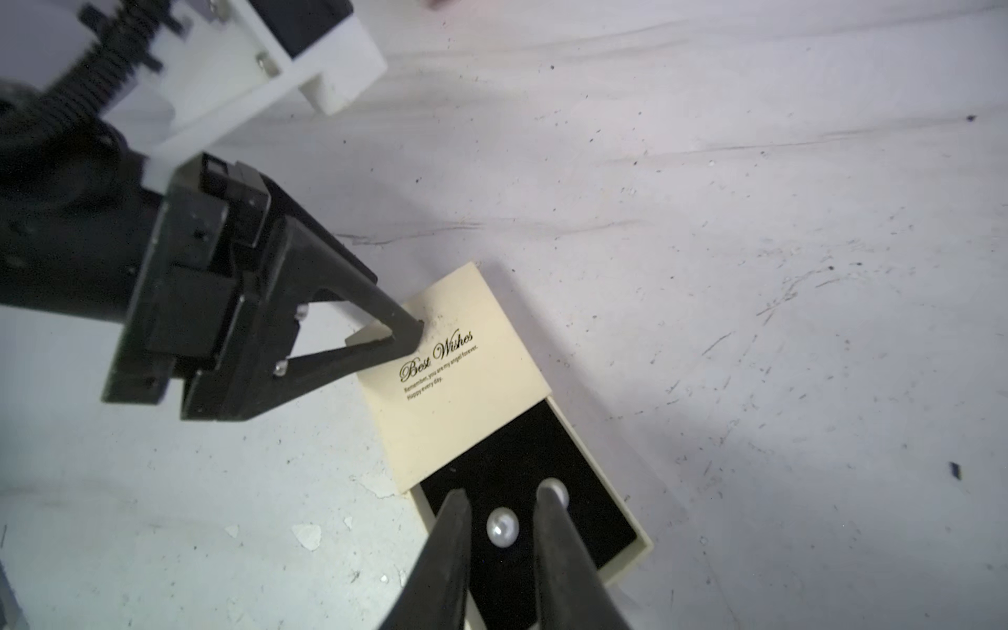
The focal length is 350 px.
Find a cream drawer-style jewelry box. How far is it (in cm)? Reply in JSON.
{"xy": [474, 427], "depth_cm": 16.2}
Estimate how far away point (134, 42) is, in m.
0.102
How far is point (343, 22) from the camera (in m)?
0.126
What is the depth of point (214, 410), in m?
0.117
